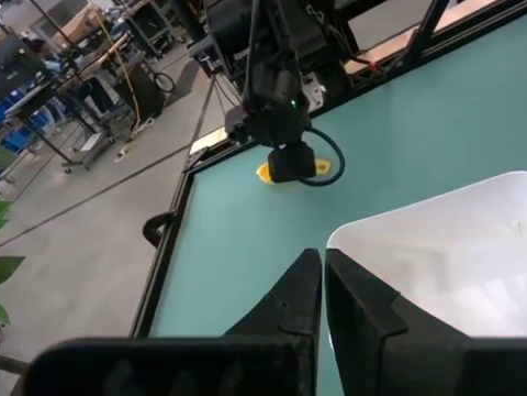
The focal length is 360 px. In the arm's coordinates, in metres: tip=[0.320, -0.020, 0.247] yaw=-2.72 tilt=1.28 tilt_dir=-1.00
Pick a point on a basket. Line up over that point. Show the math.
Basket: at (484, 264)
Going straight down, the gripper lands: below the image
Gap right in the image ≈ 0.074 m
Gap up in the image ≈ 0.151 m
Image right, in the arm's axes = (cos(yaw), sin(yaw)) = (cos(-2.72), sin(-2.72)) = (-0.912, -0.409)
Image up, in the arm's axes = (-sin(yaw), cos(yaw)) = (0.409, -0.912)
Move = gap right × image right + gap up × image up = 0.074 × (-0.912, -0.409) + 0.151 × (0.409, -0.912) = (-0.006, -0.168) m
Goal = tip + move = (0.320, -0.020) + (-0.006, -0.168) = (0.314, -0.188) m
Distance to move = √((-0.006)² + (-0.168)²) = 0.168 m
Lined up already (within 0.02 m)? 0.168 ≥ 0.02, so no
